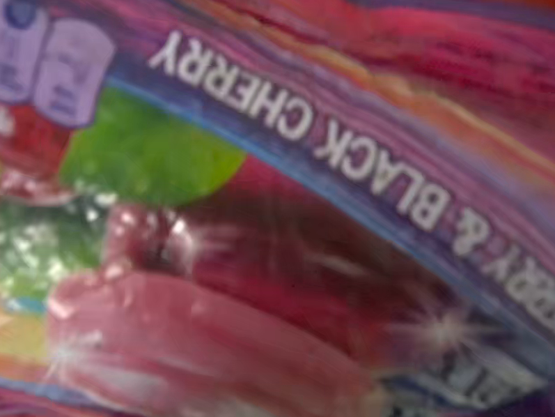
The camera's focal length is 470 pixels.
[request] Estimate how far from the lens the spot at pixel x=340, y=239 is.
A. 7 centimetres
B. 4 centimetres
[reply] A
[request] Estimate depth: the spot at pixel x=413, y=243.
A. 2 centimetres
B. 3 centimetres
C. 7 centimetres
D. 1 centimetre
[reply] C
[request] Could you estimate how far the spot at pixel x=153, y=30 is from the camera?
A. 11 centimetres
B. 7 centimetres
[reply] B
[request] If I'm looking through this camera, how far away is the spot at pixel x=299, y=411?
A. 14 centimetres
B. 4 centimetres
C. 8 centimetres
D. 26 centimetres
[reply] C
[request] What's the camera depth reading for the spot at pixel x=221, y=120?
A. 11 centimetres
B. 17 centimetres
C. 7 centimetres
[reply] C
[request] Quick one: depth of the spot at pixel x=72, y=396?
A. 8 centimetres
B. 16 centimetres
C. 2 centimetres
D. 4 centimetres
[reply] A
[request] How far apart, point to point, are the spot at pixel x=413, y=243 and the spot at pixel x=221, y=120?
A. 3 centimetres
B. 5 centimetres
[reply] A
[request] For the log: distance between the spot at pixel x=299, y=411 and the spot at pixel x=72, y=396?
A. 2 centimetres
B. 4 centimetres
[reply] B
